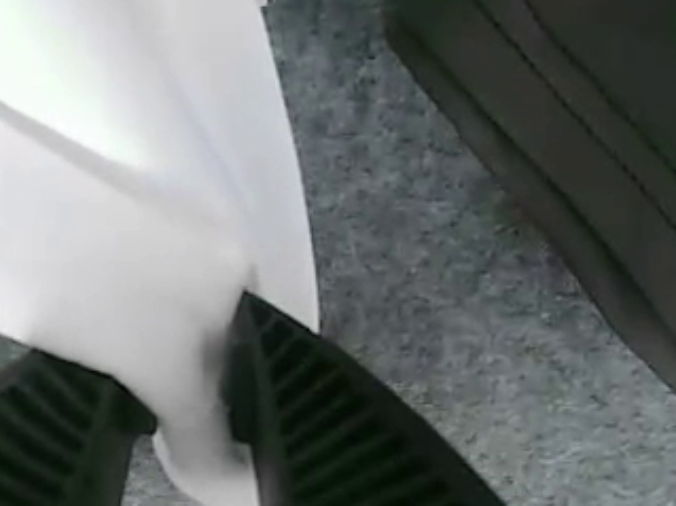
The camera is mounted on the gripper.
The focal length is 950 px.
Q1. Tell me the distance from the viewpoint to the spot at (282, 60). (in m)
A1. 0.193 meters

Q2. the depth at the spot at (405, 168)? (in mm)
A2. 207 millimeters

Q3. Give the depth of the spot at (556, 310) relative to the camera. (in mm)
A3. 228 millimeters

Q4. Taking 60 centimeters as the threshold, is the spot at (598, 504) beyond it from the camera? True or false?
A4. false

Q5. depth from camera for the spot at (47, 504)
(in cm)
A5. 9.4 centimeters

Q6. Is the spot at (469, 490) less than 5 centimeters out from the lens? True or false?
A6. false

